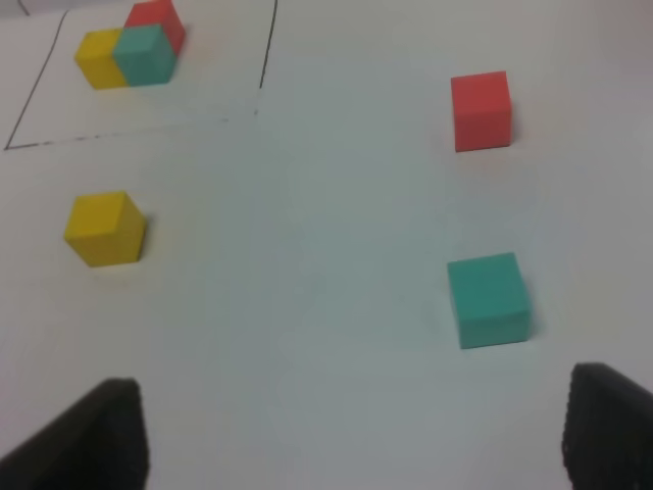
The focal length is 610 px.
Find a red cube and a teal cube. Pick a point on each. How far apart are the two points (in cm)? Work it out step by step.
Red cube: pixel (482, 110), depth ≈ 44.6 cm
Teal cube: pixel (490, 299), depth ≈ 36.0 cm
Gap in the image plane ≈ 13.0 cm
Depth gap = 44.6 - 36.0 = 8.6 cm
Total distance = √(gap in the image plane² + depth gap²) = √(13.0² + 8.6²) = 15.6 cm
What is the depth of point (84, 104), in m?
0.623
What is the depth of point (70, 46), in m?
0.696
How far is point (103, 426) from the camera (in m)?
0.111
